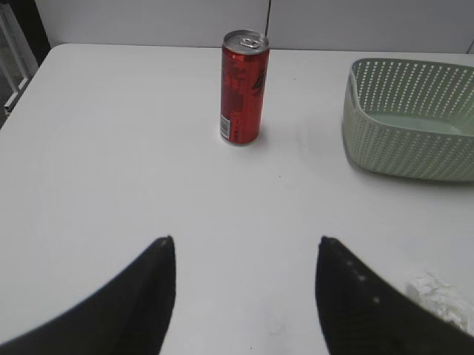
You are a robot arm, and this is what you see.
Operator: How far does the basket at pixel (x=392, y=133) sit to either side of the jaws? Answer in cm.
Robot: Right: 17.1 centimetres.
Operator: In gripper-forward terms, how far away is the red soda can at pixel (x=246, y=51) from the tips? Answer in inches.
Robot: 13.2 inches.
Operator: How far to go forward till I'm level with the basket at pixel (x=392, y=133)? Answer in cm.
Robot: 30.4 centimetres.
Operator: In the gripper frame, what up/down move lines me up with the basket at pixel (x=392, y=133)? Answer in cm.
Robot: Down: 3.7 centimetres.
